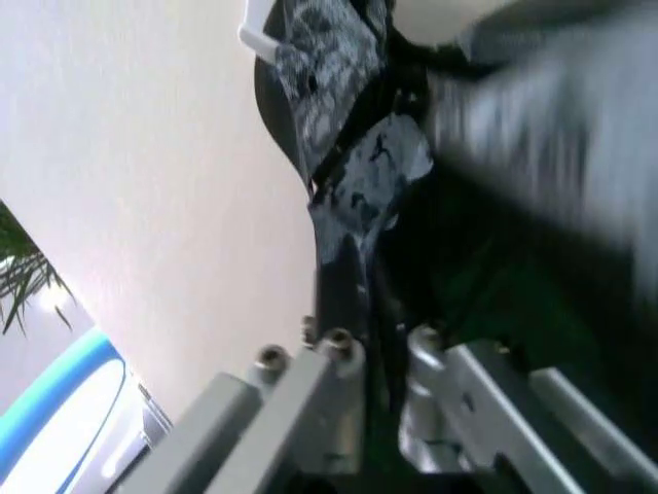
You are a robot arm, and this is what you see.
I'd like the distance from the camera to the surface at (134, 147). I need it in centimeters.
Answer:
It's about 31.2 centimeters away.
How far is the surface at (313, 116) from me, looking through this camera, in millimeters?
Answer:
Somewhere near 126 millimeters.
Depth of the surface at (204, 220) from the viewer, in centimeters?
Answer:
That's 29.3 centimeters.
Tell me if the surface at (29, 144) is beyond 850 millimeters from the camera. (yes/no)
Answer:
No
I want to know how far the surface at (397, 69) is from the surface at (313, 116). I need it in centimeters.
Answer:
Straight line: 3.3 centimeters.
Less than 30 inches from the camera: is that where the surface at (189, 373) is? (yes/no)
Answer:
Yes
